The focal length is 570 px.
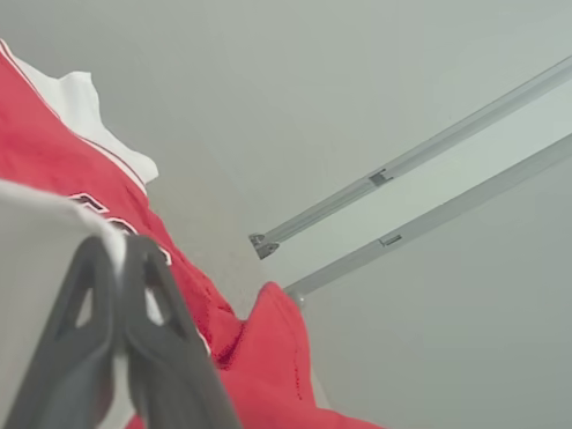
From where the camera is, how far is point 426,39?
0.937 meters

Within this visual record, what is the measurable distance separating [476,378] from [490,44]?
1.807ft

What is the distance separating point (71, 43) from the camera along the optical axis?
2.165 ft

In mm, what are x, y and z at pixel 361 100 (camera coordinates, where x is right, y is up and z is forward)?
(121, 192, 1008)

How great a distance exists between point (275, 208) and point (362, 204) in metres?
0.162

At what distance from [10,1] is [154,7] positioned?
17.6 centimetres

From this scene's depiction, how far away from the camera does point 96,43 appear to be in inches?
26.68

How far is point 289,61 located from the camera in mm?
857

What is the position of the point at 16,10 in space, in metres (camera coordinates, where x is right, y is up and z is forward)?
(-0.303, 0.235, 0.590)

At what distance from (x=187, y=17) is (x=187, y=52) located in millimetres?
58

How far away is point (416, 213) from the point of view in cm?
112.0

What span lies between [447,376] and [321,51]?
1.952 feet

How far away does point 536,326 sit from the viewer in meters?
1.060

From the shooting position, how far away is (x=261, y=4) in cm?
74.2

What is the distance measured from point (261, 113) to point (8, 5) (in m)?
0.454

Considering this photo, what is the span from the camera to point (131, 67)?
73.6 cm

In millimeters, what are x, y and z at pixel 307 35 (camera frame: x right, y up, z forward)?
(30, 253, 825)

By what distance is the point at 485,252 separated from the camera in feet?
3.557
